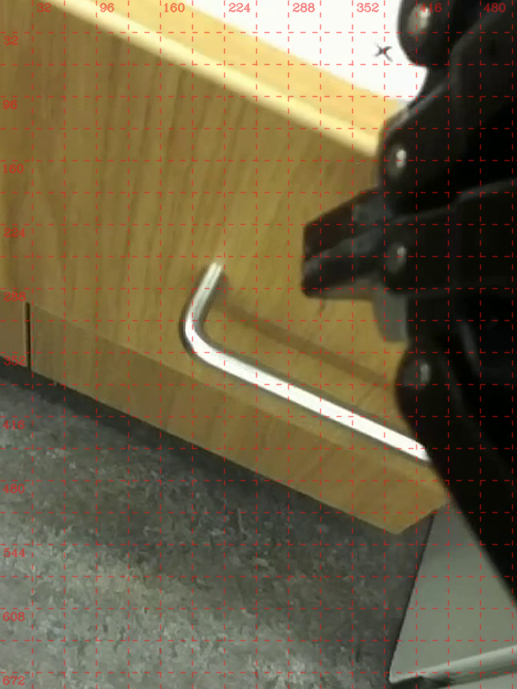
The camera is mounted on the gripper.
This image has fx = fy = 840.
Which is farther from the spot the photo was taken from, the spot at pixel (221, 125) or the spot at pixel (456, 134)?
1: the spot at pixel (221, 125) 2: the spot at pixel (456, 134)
1: the spot at pixel (221, 125)
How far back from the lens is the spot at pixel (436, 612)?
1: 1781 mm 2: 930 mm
2: 930 mm
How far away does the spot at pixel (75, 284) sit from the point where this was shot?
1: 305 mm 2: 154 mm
1: 305 mm
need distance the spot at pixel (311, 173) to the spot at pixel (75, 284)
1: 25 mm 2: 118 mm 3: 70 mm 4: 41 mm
2: 118 mm
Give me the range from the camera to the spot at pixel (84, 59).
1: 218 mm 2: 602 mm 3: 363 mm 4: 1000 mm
1: 218 mm
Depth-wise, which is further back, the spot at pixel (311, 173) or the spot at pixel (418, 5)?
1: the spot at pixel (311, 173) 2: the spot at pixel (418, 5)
1: the spot at pixel (311, 173)
